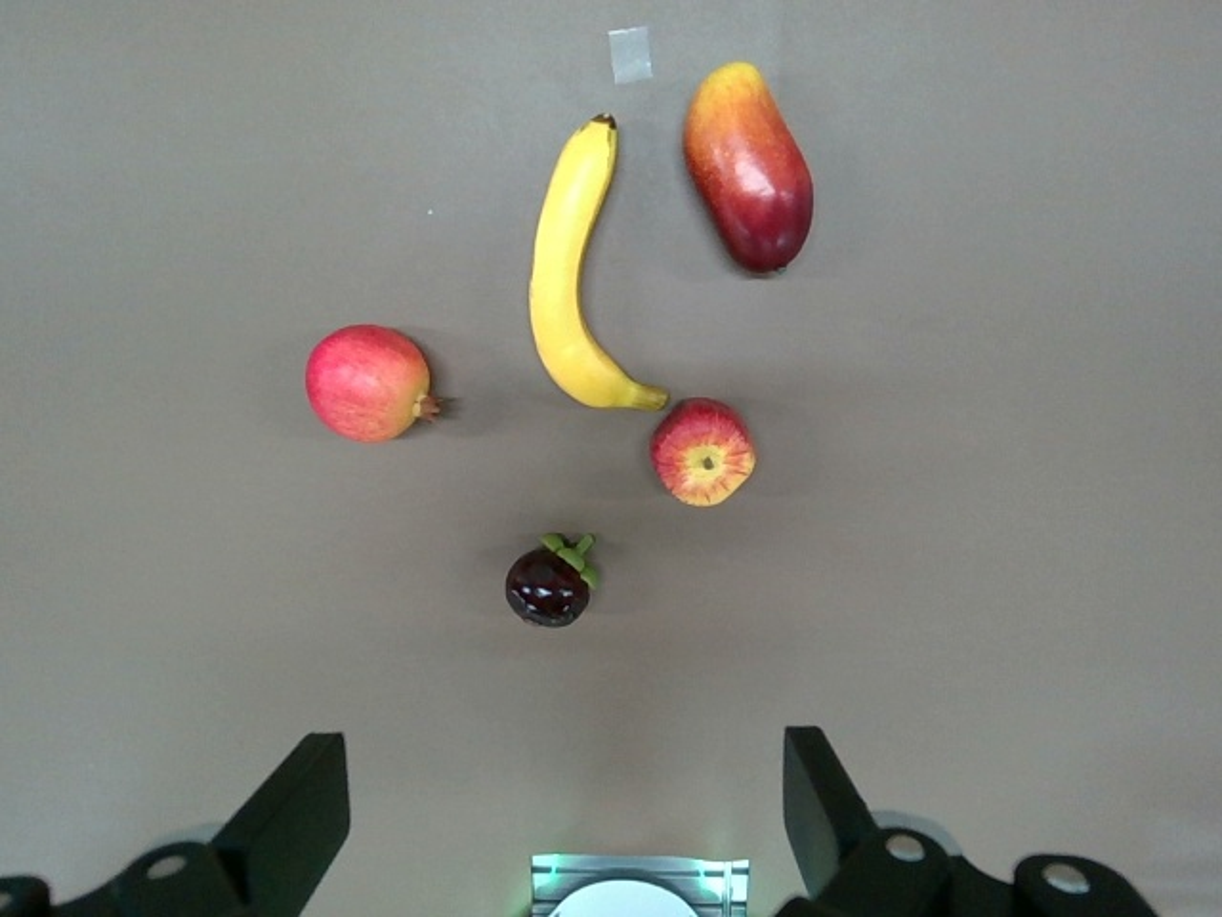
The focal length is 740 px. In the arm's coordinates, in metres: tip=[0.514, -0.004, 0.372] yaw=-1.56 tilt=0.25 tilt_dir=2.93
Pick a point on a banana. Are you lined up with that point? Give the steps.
Banana: at (568, 270)
Spot straight below the gripper: (629, 387)
Offset right in the picture ≈ -0.036 m
Offset up in the picture ≈ 0.079 m
Picture right, in the arm's axes = (cos(yaw), sin(yaw)) = (cos(-1.56), sin(-1.56)) = (0.011, -1.000)
Picture up, in the arm's axes = (-sin(yaw), cos(yaw)) = (1.000, 0.011)
Move = offset right × picture right + offset up × picture up = -0.036 × (0.011, -1.000) + 0.079 × (1.000, 0.011) = (0.079, 0.037) m
Goal = tip + move = (0.514, -0.004) + (0.079, 0.037) = (0.593, 0.033) m
Length of the move = √(0.079² + 0.037²) = 0.087 m
Lined up (within 0.02 m)? 0.087 ≥ 0.02, so no
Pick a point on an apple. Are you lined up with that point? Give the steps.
Apple: at (703, 451)
Spot straight below the gripper: (629, 387)
Offset right in the picture ≈ 0.049 m
Offset up in the picture ≈ -0.034 m
Picture right, in the arm's axes = (cos(yaw), sin(yaw)) = (cos(-1.56), sin(-1.56)) = (0.011, -1.000)
Picture up, in the arm's axes = (-sin(yaw), cos(yaw)) = (1.000, 0.011)
Move = offset right × picture right + offset up × picture up = 0.049 × (0.011, -1.000) + (-0.034) × (1.000, 0.011) = (-0.033, -0.049) m
Goal = tip + move = (0.514, -0.004) + (-0.033, -0.049) = (0.481, -0.053) m
Length of the move = √((-0.033)² + (-0.049)²) = 0.059 m
Lined up (within 0.02 m)? 0.059 ≥ 0.02, so no
